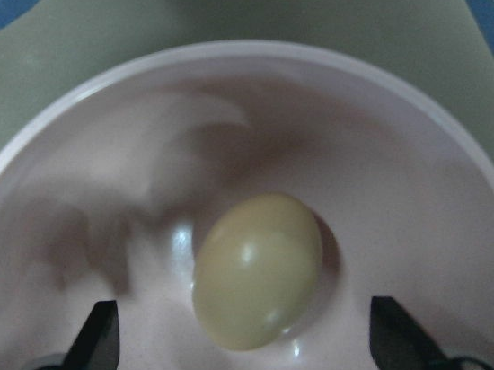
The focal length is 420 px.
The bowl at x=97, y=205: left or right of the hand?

left

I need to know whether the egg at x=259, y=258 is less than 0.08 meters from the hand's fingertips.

yes

